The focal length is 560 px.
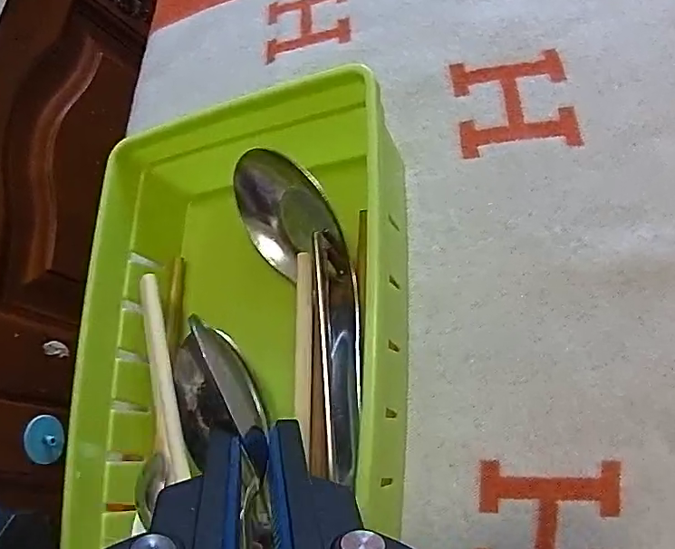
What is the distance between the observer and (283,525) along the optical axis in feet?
0.278

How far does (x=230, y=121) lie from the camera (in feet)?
0.667

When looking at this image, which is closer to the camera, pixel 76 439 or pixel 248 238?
pixel 76 439

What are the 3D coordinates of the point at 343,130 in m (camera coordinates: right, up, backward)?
(0.003, 0.053, -0.201)

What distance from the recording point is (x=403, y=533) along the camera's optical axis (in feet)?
0.556

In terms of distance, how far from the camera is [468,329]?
0.182 metres

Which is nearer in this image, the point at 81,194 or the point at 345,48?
the point at 345,48

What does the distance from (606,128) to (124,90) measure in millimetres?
430

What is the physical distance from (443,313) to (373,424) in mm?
61

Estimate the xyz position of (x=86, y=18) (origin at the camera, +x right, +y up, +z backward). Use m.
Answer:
(-0.217, 0.236, -0.429)

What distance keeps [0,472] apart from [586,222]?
37.3 centimetres

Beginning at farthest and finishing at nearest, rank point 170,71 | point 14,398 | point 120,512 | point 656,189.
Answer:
point 14,398 → point 170,71 → point 120,512 → point 656,189

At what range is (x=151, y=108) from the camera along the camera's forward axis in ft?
0.953

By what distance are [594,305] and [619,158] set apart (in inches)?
2.09

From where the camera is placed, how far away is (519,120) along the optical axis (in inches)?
7.69

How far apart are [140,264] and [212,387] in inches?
2.86

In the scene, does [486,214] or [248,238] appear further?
[248,238]

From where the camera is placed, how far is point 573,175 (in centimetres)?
18.1

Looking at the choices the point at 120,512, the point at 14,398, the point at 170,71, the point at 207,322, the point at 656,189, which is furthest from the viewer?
the point at 14,398

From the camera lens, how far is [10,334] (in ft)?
1.109

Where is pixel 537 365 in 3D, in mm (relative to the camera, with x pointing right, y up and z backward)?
(65, -28, -169)

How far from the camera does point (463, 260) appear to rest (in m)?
0.190

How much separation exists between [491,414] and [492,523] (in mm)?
35
